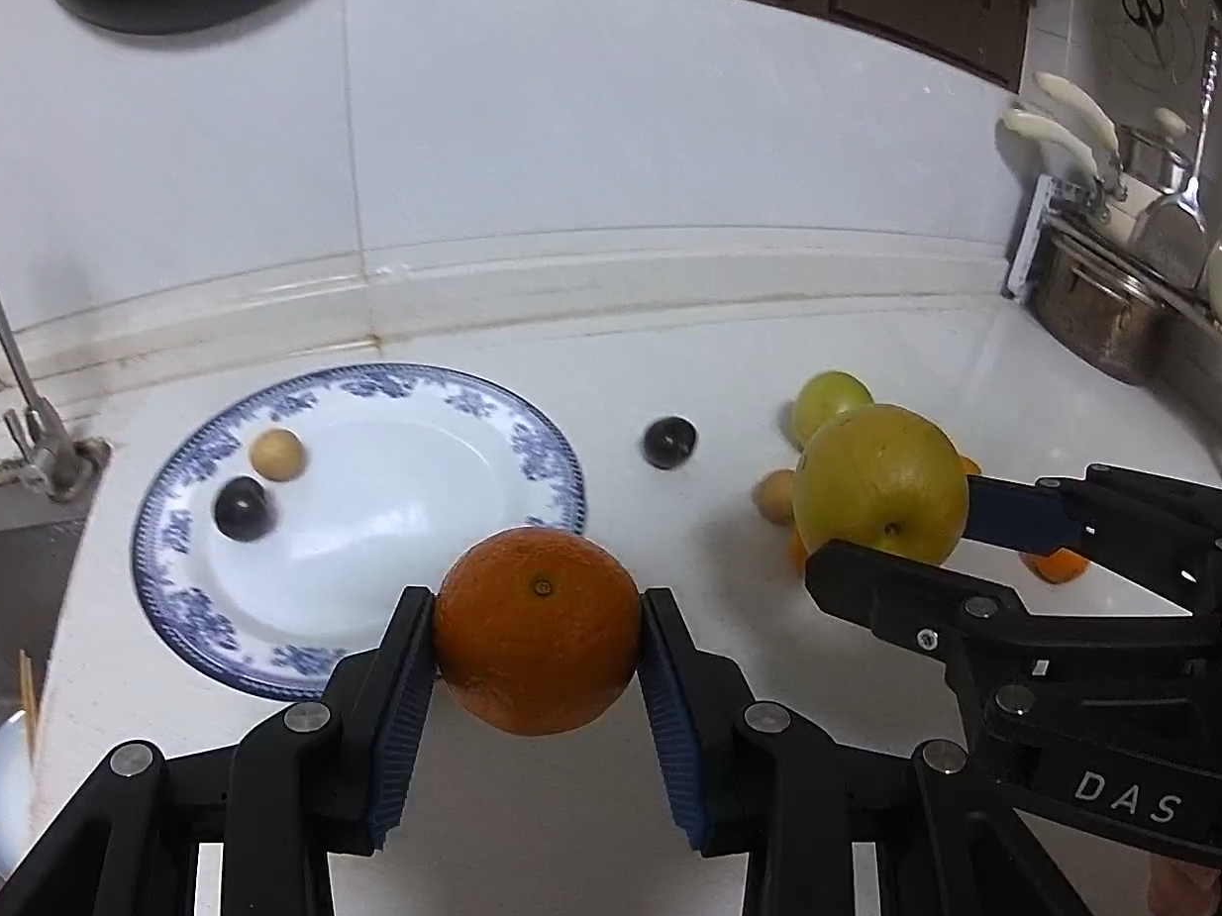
Before I do anything, I need to know how wide the big orange @ (534, 614) is. 36mm
I'm wondering how far the big orange @ (534, 614) is from the blue-patterned white plate @ (424, 461). 221mm
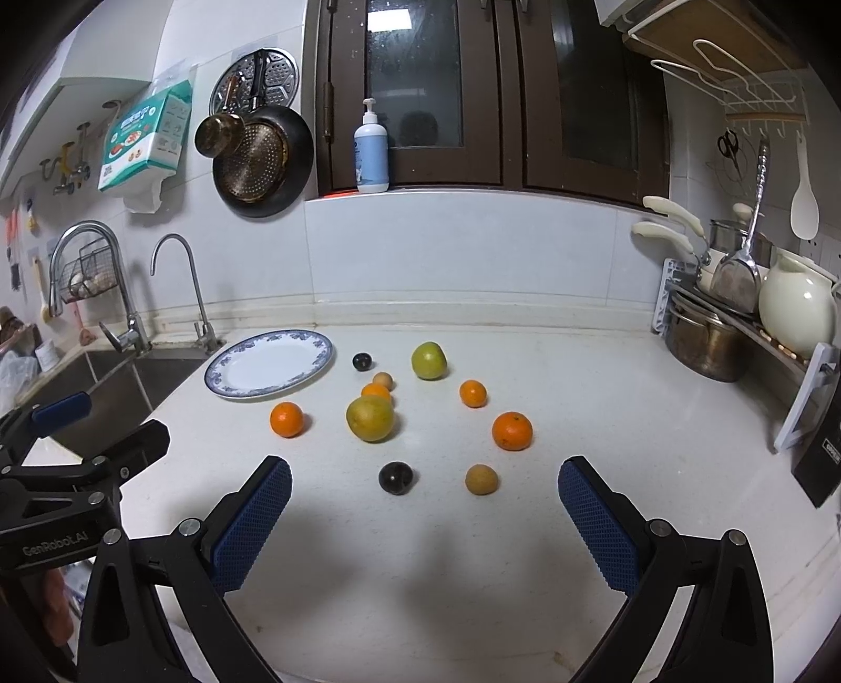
Before I do anything, I need to know how wide the green fruit @ (427, 359) is. 46mm
I'm wondering how far the green fruit @ (427, 359) is from the blue-rimmed plate @ (267, 363). 272mm
